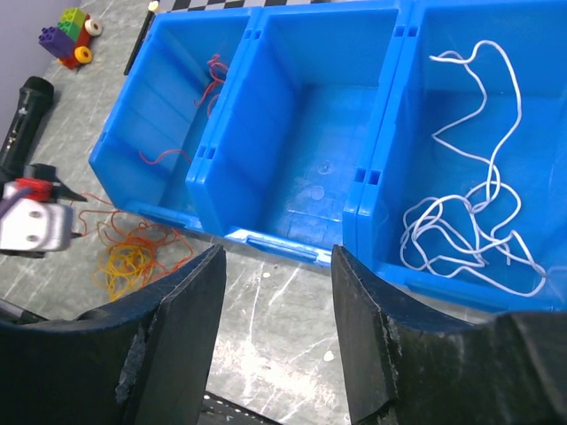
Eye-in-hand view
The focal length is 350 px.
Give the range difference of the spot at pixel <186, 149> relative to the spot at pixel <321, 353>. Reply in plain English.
142 millimeters behind.

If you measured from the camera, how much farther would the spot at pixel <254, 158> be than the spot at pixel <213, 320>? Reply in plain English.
About 252 millimeters.

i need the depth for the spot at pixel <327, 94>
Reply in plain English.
Its depth is about 429 millimeters.

